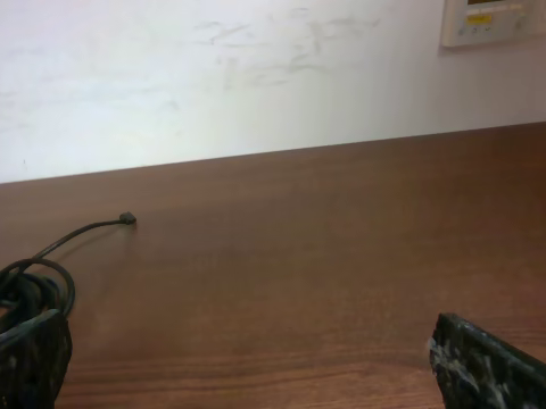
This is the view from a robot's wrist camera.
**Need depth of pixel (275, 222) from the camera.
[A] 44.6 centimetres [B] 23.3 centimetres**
A

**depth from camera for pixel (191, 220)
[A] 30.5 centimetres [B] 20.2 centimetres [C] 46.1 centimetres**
C

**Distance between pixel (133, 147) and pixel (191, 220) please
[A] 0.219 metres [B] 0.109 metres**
A

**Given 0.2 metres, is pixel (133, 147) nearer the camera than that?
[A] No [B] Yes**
A

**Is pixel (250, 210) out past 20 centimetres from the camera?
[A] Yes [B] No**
A

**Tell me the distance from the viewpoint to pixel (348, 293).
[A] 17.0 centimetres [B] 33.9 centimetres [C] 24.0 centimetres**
B

